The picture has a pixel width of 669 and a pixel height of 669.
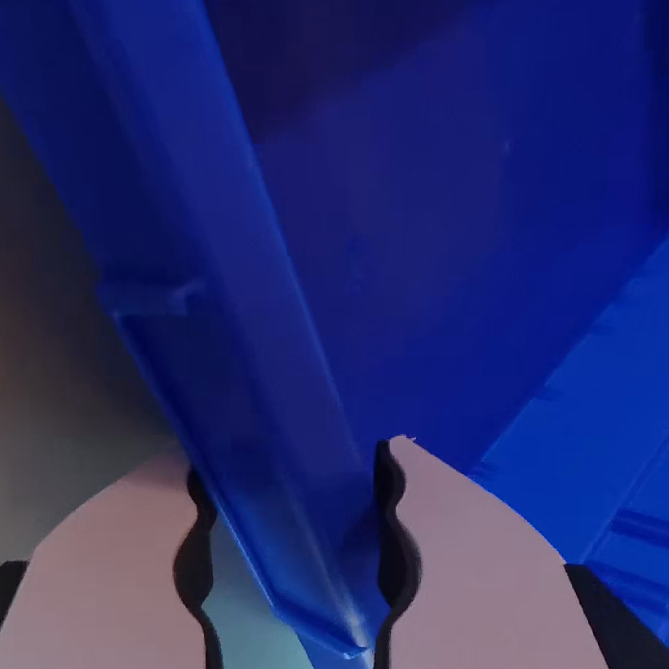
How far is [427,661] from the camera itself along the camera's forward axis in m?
0.072

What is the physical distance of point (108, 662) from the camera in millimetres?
69

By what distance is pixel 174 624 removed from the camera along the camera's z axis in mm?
76

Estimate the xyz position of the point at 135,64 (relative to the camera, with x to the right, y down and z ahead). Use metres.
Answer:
(-0.021, -0.026, 0.075)

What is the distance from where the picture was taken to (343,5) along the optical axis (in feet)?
0.561

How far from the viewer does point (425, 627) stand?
0.253ft

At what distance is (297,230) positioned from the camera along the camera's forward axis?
0.165 m

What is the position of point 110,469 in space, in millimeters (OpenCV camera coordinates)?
(-47, 29, 130)

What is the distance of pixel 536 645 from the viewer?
0.075 m

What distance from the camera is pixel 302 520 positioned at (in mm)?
103

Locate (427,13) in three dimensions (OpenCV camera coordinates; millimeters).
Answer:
(22, -76, 194)

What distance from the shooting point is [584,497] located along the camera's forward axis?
0.692 ft
